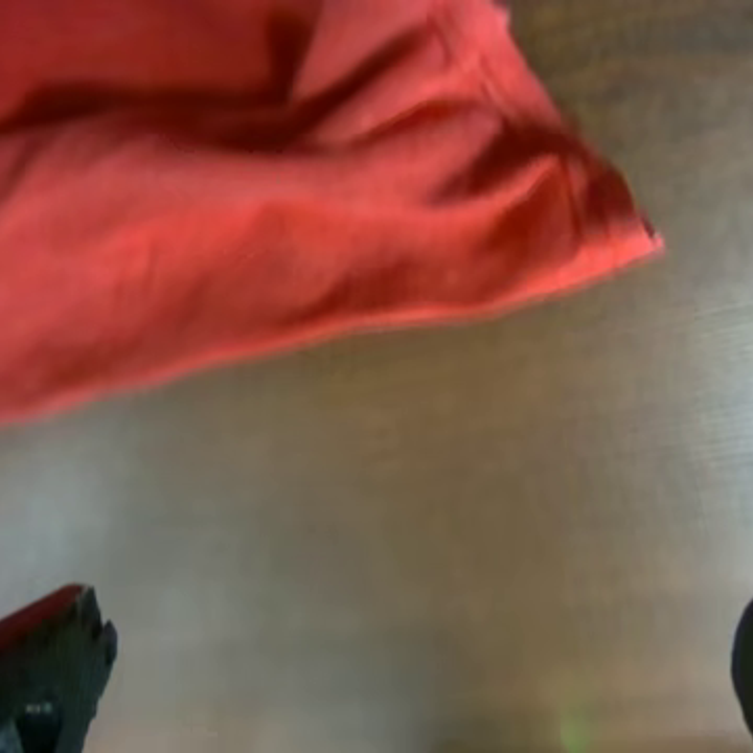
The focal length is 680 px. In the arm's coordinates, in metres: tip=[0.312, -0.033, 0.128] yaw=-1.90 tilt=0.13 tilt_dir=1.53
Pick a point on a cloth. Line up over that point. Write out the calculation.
Cloth: at (107, 195)
Going straight down, the gripper lands at: (471, 314)
Error right in the image ≈ -0.107 m
Error up in the image ≈ 0.032 m
Image right, in the arm's axes = (cos(yaw), sin(yaw)) = (cos(-1.90), sin(-1.90)) = (-0.323, -0.946)
Image up, in the arm's axes = (-sin(yaw), cos(yaw)) = (0.946, -0.323)
Move = error right · image right + error up · image up = -0.107 · (-0.323, -0.946) + 0.032 · (0.946, -0.323) = (0.065, 0.091) m
Target = tip + move = (0.312, -0.033) + (0.065, 0.091) = (0.377, 0.058) m
Distance to move = √(0.065² + 0.091²) = 0.112 m
Lined up before moving (within 0.02 m)? 0.112 ≥ 0.02, so no
